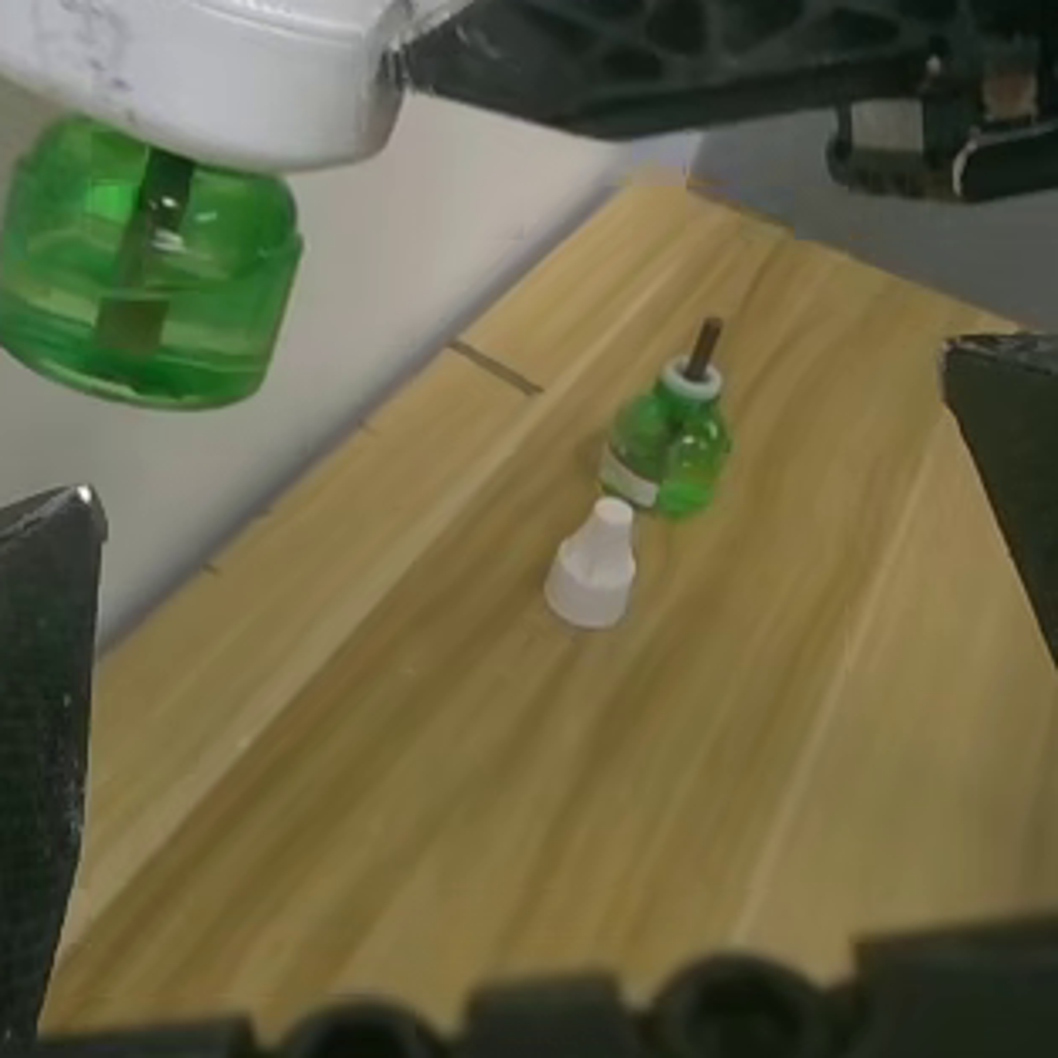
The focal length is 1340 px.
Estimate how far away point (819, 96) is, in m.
0.175
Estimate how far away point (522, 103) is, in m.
0.169
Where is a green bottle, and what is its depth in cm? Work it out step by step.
Location: (140, 282)
Endpoints: (4, 230), (282, 316)
Span in the image = √((282 − 4)² + (316 − 230)²) = 291 px
Actual span ≈ 3.9 cm
Distance from the camera = focal length × actual span ÷ span in the image = 1340 × 3.9 ÷ 291 = 18.0 cm
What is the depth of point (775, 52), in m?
0.170
